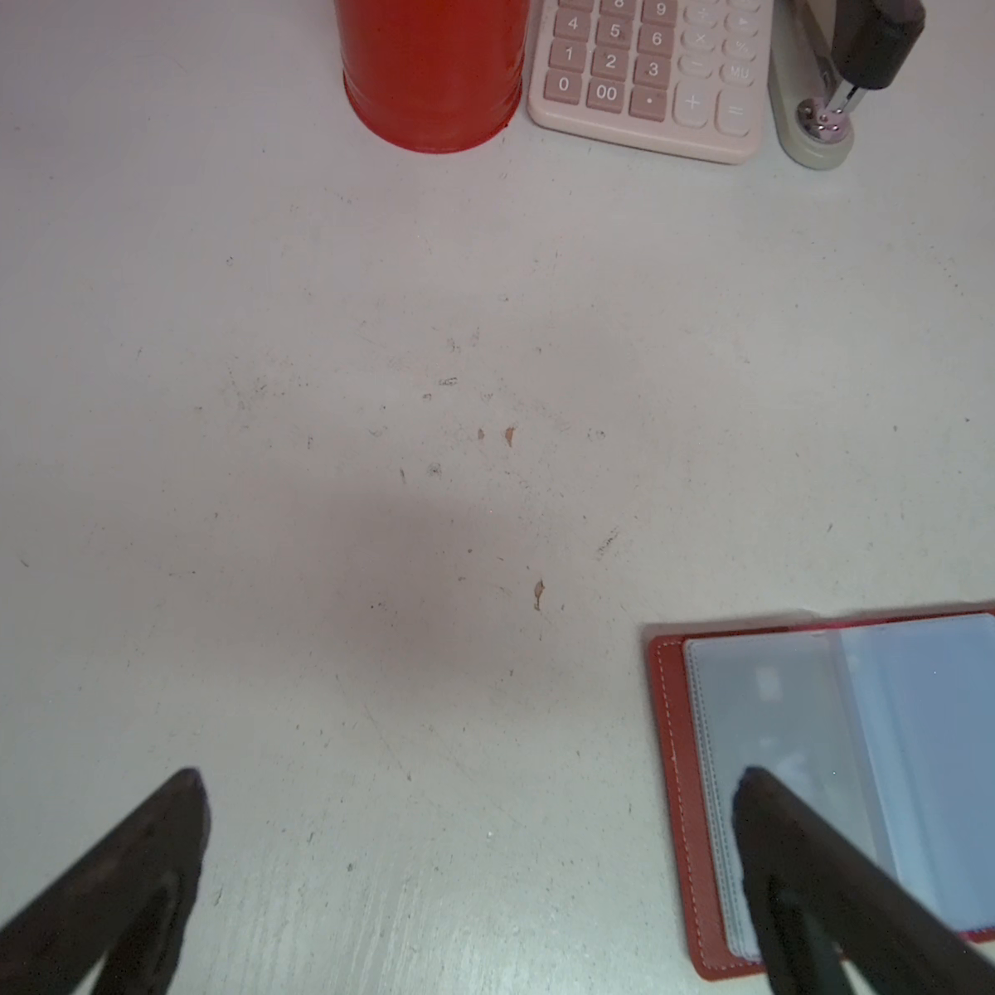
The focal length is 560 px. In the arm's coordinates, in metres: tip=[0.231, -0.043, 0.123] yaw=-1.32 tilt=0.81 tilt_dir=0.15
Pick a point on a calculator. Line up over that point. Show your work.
Calculator: at (643, 78)
Going straight down, the gripper lands at: (438, 747)
Error right in the picture ≈ 0.097 m
Error up in the picture ≈ 0.285 m
Picture right, in the arm's axes = (cos(yaw), sin(yaw)) = (cos(-1.32), sin(-1.32)) = (0.248, -0.969)
Picture up, in the arm's axes = (-sin(yaw), cos(yaw)) = (0.969, 0.248)
Move = error right * picture right + error up * picture up = 0.097 * (0.248, -0.969) + 0.285 * (0.969, 0.248) = (0.300, -0.023) m
New position = tip + move = (0.231, -0.043) + (0.300, -0.023) = (0.531, -0.066) m
Distance to move = sqrt(0.300^2 + (-0.023)^2) = 0.301 m
Lined up before the move (within 0.02 m)? 0.301 >= 0.02, so no
